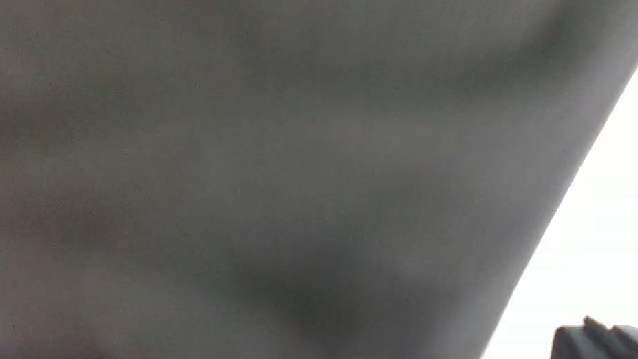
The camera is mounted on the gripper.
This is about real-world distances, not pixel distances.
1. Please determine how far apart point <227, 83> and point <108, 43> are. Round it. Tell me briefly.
I'd say 0.04 m.
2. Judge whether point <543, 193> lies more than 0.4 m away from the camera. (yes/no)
no
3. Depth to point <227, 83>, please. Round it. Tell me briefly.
Roughly 0.22 m from the viewpoint.
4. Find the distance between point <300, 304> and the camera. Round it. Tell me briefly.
That's 0.22 m.
